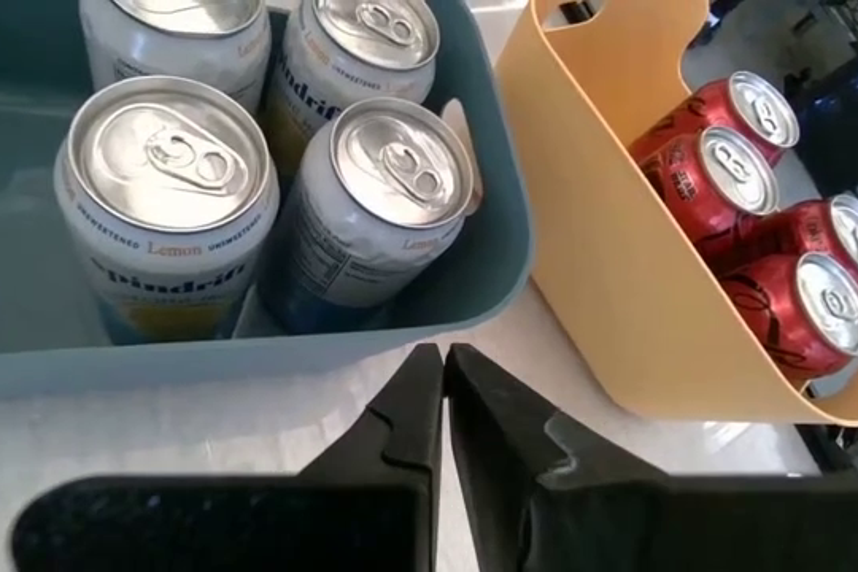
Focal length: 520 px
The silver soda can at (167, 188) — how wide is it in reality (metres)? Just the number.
0.056
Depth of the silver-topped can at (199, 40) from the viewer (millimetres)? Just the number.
164
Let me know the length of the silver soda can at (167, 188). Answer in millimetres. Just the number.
84
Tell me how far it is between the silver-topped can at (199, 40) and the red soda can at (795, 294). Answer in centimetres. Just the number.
28.3
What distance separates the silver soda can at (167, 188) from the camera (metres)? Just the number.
0.135
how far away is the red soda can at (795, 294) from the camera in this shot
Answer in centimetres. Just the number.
24.9
